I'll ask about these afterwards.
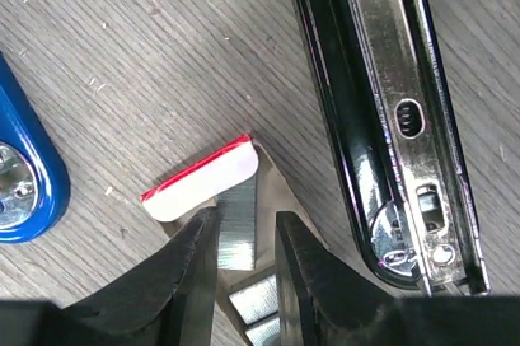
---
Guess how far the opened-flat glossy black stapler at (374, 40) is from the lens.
Depth: 11.6 centimetres.
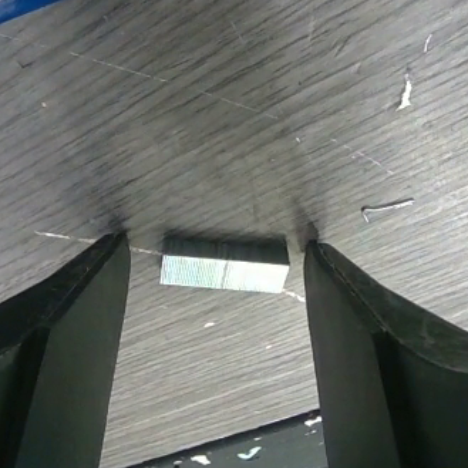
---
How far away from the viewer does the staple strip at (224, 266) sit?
It's roughly 15.3 centimetres from the lens.
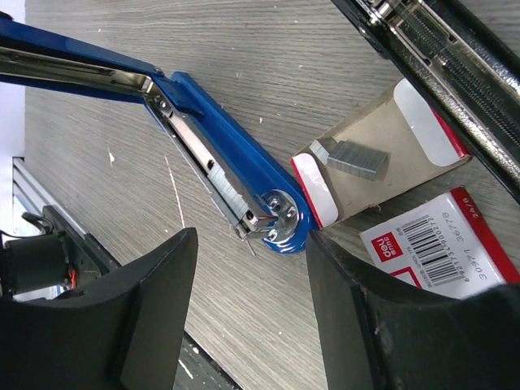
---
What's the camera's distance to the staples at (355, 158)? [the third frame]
That's 13.7 centimetres.
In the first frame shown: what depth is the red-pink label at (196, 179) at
I'd estimate 14.5 centimetres.
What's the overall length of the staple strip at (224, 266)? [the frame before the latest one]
around 3.4 centimetres
